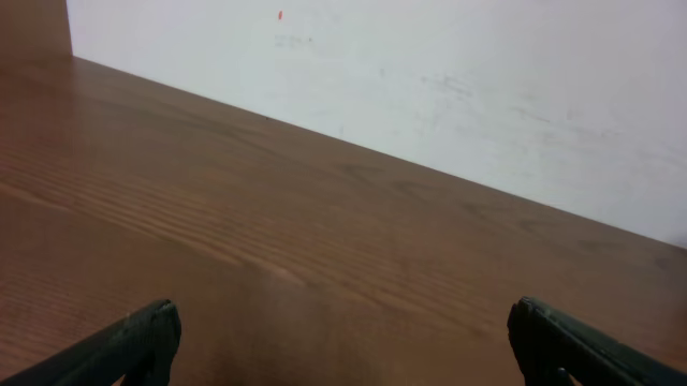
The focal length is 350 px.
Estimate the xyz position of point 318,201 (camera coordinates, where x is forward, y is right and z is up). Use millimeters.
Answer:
(439, -35, -9)

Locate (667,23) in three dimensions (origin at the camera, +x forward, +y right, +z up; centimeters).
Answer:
(47.2, 43.7, 23.3)

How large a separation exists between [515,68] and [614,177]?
0.27m

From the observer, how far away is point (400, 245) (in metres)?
0.41

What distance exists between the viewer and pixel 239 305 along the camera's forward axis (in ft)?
0.92

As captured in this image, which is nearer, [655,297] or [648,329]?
[648,329]

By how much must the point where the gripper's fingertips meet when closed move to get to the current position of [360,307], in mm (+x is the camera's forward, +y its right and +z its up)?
(219, 13, -69)

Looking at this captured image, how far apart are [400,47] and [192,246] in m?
0.41

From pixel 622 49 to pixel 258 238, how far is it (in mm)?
563

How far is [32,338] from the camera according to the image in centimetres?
21.8

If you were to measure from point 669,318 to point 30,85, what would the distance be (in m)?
0.91

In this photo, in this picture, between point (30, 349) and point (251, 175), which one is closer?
point (30, 349)

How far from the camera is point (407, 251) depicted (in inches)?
15.83

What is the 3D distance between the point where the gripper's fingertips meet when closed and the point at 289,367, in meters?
0.18

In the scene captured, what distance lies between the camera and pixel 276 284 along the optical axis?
0.31m

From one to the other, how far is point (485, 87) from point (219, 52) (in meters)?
0.43

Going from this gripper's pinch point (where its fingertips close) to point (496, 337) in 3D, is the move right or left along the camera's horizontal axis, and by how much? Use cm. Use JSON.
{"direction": "right", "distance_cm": 14.4}

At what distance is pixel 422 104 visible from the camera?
1.861 feet

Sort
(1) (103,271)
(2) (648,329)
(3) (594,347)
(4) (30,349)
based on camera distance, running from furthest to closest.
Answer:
(2) (648,329), (1) (103,271), (4) (30,349), (3) (594,347)

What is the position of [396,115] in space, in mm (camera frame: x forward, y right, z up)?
(581, 84, 131)

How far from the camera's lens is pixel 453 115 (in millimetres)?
569

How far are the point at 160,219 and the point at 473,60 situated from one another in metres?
0.47

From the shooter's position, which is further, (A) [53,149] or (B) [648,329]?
(B) [648,329]

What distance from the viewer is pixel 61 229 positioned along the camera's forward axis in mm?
293

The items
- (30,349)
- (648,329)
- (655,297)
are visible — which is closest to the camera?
(30,349)

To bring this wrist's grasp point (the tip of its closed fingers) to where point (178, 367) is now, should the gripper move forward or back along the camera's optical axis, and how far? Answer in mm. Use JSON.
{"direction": "forward", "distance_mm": 133}

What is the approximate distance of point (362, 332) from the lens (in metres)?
0.29
